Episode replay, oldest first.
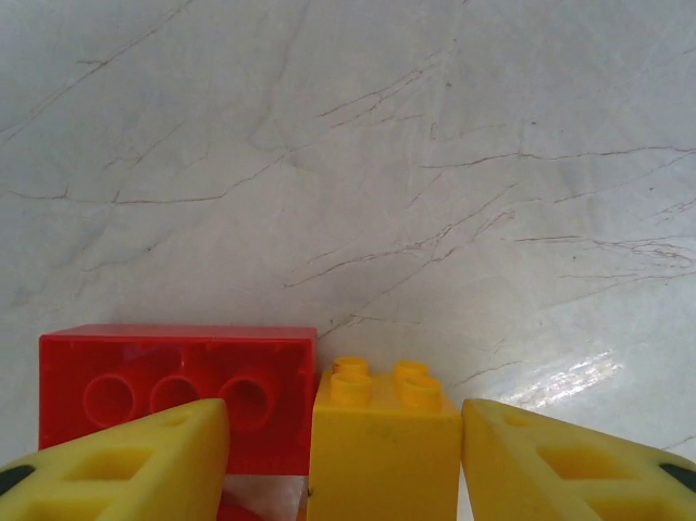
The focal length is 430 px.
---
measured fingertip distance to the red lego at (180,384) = 4.0 centimetres
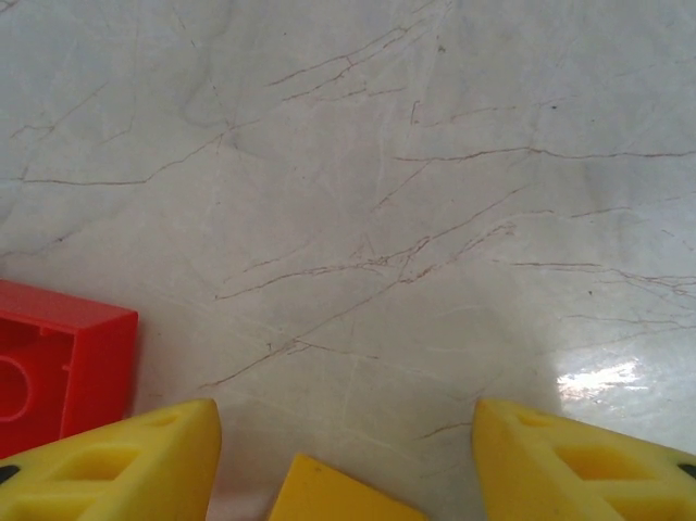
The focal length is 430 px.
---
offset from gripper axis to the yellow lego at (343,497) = 0.1 centimetres to the left, 1.2 centimetres down
